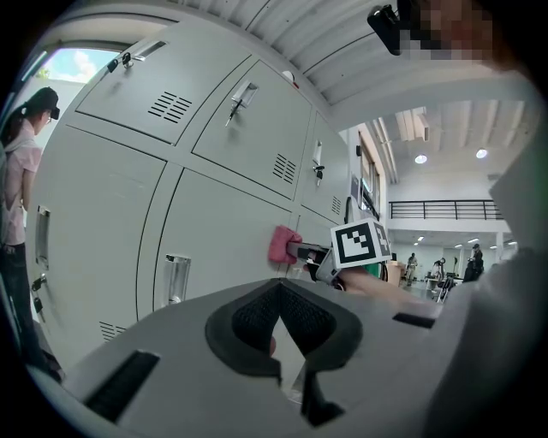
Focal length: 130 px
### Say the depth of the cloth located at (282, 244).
0.287 m

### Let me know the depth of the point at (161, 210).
0.166 m

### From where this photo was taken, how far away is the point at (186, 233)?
0.192 m

